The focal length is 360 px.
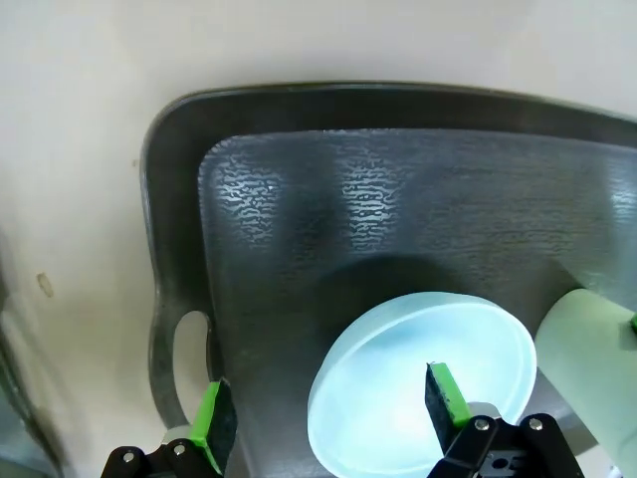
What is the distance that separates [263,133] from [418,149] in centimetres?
7.3

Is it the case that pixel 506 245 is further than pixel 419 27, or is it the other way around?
pixel 506 245

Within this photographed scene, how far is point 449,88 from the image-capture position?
0.147 metres

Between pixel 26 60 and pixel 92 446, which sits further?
pixel 92 446

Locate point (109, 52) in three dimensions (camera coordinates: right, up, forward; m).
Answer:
(-0.093, 0.089, 0.130)

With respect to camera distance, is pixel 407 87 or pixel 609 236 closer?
pixel 407 87

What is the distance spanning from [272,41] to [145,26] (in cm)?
5.9

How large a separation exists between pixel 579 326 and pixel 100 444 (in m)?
0.316

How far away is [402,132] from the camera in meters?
0.161

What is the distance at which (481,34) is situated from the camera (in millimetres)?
154

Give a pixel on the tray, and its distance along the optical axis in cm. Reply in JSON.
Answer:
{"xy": [348, 199], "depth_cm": 16.3}

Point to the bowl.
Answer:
(419, 368)

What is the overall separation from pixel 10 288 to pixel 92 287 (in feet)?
0.194

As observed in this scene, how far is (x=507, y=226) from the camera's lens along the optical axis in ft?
0.587

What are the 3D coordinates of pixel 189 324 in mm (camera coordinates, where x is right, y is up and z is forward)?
(-60, -38, 167)

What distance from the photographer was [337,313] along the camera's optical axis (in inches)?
6.94

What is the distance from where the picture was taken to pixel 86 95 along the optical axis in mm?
134

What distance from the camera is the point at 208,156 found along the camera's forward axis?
148mm

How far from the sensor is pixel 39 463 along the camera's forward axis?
0.184 metres
